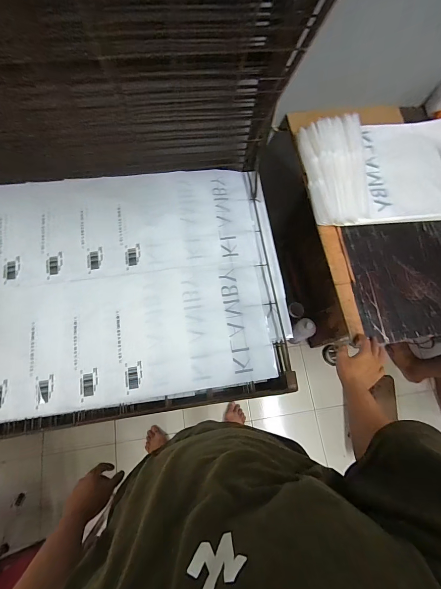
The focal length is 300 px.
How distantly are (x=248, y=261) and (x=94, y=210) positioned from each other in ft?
1.41

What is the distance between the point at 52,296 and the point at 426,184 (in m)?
1.07

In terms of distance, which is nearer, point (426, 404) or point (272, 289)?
point (272, 289)

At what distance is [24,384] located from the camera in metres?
0.65

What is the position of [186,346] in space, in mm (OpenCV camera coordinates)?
(-78, 119, 682)

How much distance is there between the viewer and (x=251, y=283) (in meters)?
0.74

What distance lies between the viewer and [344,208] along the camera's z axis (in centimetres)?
75.9

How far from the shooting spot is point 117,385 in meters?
0.66

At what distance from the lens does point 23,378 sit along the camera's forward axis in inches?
25.69

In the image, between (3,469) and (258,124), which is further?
(3,469)

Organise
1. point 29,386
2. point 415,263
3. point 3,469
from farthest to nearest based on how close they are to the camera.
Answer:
point 3,469
point 415,263
point 29,386

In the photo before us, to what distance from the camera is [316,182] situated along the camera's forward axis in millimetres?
779

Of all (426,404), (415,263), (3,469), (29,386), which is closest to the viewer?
(29,386)

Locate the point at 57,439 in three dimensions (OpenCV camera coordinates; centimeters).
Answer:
(-69.3, 61.7, 126.0)

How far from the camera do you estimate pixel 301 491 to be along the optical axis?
0.898ft

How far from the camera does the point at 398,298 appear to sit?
0.73 m

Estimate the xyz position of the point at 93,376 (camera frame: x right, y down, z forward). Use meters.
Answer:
(-0.286, 0.184, 0.665)

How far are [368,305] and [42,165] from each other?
108.9 cm

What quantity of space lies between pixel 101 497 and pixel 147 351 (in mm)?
283

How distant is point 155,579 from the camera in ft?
0.67

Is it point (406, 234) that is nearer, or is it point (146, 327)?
point (146, 327)

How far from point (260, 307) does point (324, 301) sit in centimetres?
60.1

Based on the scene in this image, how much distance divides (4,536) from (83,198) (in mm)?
1341
